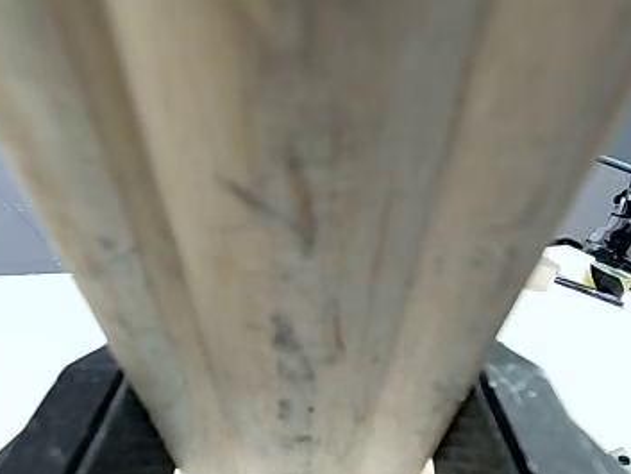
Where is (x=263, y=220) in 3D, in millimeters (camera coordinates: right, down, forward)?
(-6, -2, 61)

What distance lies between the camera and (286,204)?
6.1 cm

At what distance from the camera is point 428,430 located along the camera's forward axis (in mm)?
71

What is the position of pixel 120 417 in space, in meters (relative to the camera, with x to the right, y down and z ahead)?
(-0.024, 0.022, 0.063)

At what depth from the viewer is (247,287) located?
6.0 cm

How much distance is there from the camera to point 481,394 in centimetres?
6.6

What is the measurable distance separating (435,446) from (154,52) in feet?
0.202

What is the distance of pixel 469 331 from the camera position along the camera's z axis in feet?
0.203

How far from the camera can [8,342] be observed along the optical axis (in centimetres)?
36.8

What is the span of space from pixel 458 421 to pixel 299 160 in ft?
0.132

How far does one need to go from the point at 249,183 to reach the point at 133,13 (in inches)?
0.75

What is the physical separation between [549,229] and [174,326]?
0.045 metres

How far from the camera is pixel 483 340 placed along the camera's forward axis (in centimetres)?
6.3

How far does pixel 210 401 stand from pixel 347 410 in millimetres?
18

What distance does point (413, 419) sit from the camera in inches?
2.72

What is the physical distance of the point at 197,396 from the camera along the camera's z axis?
67 mm

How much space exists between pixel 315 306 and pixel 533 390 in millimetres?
32

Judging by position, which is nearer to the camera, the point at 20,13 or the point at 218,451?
the point at 20,13

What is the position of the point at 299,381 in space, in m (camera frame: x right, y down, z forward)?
(-0.002, 0.017, 0.064)
